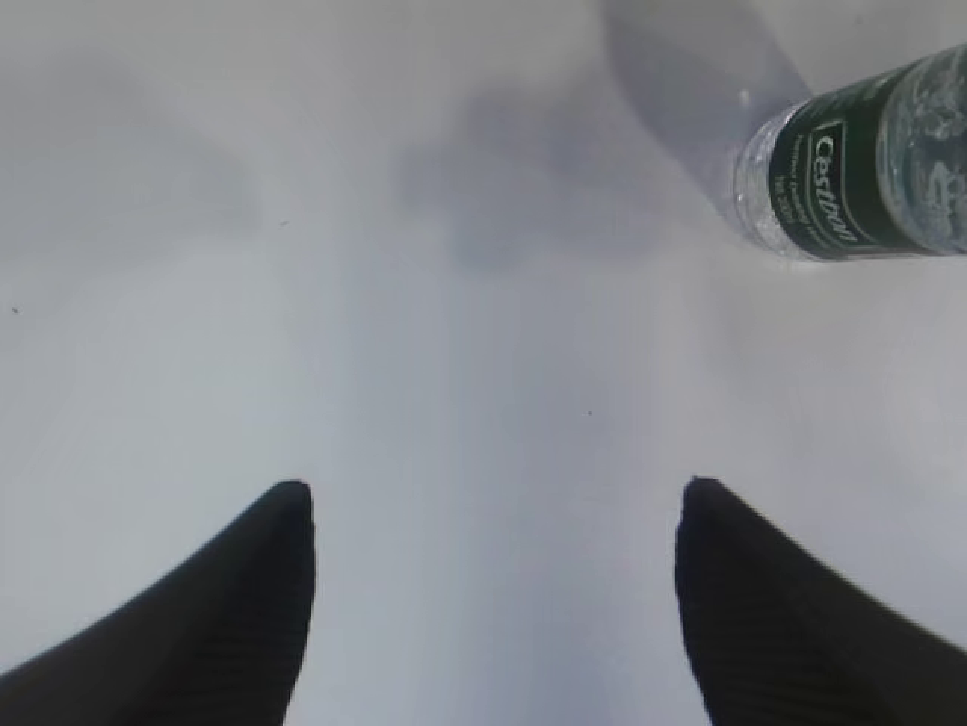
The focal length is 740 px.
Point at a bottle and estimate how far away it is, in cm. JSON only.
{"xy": [854, 174], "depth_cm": 22.4}
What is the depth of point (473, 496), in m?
0.278
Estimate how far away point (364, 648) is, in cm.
27.3
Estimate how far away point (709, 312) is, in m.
0.293
